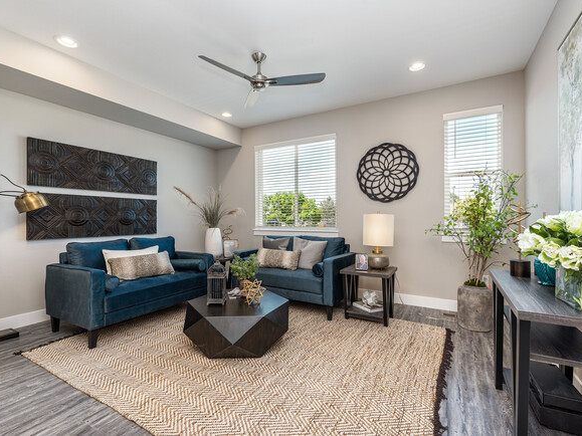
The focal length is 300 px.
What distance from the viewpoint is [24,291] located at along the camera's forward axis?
3134 mm

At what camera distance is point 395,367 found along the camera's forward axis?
2.29m

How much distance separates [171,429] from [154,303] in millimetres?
1715

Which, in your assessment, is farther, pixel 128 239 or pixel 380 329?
pixel 128 239

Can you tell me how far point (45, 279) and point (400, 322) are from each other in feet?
12.4

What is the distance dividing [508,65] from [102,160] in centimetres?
484

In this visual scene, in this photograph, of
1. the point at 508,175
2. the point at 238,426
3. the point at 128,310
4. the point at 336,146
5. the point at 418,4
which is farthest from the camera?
the point at 336,146

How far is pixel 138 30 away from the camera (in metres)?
2.56

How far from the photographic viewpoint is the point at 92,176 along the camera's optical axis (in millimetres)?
3645

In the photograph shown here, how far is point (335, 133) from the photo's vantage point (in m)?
4.48

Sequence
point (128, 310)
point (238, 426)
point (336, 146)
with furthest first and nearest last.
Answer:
1. point (336, 146)
2. point (128, 310)
3. point (238, 426)

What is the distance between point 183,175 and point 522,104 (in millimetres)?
4660

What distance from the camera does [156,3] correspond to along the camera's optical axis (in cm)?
225

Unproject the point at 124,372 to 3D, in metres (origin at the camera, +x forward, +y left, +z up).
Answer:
(2.19, 1.24, -1.15)

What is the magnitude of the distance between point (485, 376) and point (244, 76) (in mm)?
3036

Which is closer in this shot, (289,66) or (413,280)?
(289,66)

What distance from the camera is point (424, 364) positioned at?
233 centimetres

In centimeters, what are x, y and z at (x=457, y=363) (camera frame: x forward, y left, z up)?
(236, -130, -114)

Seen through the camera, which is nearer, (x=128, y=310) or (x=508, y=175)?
(x=128, y=310)

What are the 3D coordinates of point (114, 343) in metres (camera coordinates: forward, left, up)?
(2.70, 1.63, -1.15)

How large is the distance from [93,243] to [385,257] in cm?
324

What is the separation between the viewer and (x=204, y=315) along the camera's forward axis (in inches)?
92.9

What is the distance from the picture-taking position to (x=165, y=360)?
238 centimetres
